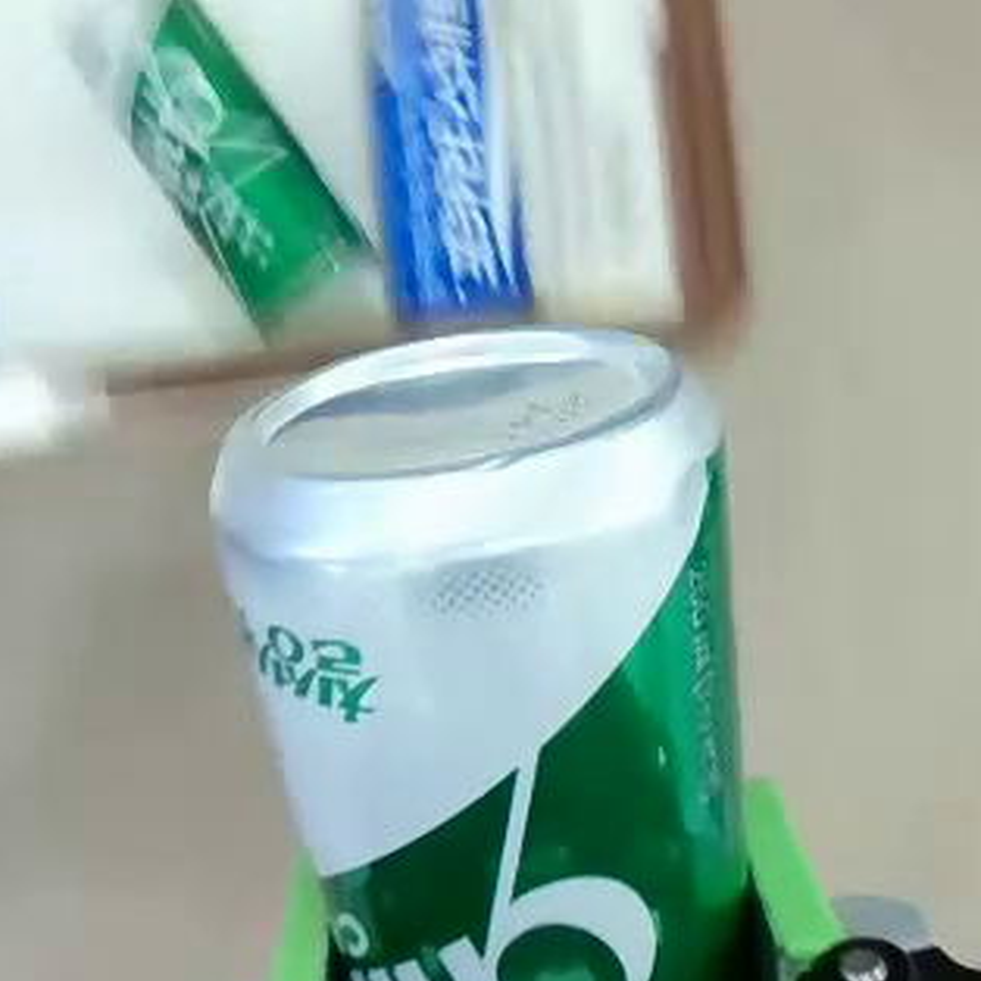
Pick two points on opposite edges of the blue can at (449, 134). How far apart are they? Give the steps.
Physical span ≈ 4.5 cm
Opposite edges: (373, 145), (500, 128)
Apparent span = √((500 − 373)² + (145 − 128)²) = 128 px
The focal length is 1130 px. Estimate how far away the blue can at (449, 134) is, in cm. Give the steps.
Distance from the camera = focal length × physical span ÷ apparent span = 1130 × 4.5 ÷ 128 = 39.7 cm
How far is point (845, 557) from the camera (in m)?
0.492
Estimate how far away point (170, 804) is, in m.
0.433
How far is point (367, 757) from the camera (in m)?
0.112
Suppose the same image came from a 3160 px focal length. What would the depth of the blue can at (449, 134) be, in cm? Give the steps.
Distance from the camera = focal length × physical span ÷ apparent span = 3160 × 4.5 ÷ 128 = 111.1 cm
